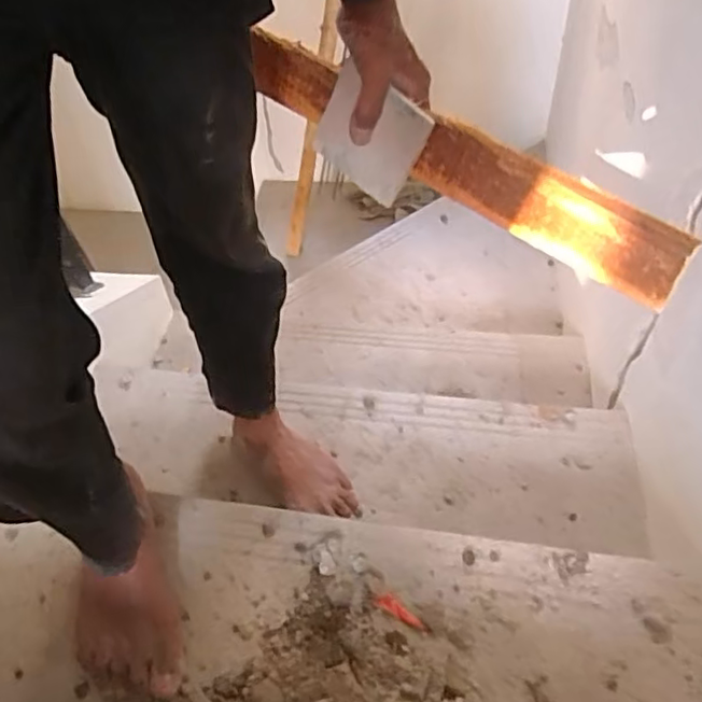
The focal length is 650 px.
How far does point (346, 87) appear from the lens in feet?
1.935

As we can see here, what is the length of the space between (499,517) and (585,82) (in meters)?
0.932

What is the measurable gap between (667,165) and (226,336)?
0.605m

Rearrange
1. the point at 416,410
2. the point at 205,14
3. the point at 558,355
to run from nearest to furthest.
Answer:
the point at 205,14 < the point at 416,410 < the point at 558,355

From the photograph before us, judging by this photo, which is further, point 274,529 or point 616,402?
point 616,402

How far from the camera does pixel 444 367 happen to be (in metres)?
1.244

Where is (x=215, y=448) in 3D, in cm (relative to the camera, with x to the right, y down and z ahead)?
(-20.2, 14.3, 97.7)

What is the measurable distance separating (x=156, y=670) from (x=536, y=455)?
1.836ft

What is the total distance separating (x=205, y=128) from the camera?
0.516 m

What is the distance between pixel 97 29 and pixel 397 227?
4.546 feet

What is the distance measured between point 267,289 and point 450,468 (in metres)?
0.374

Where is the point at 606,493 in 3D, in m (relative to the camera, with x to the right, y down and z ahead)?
(0.330, 0.183, 0.891)

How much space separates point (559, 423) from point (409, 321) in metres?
0.642

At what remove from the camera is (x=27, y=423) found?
32.2 centimetres

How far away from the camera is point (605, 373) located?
109.7cm

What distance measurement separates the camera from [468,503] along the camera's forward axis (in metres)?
0.904

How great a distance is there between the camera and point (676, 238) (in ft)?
1.555

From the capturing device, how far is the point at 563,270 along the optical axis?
5.115 feet

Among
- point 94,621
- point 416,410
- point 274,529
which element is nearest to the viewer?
point 94,621

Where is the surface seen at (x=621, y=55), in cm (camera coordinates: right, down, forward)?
(44.9, -49.2, 107.7)

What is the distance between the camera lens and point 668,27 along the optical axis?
2.774ft

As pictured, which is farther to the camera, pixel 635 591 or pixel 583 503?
pixel 583 503
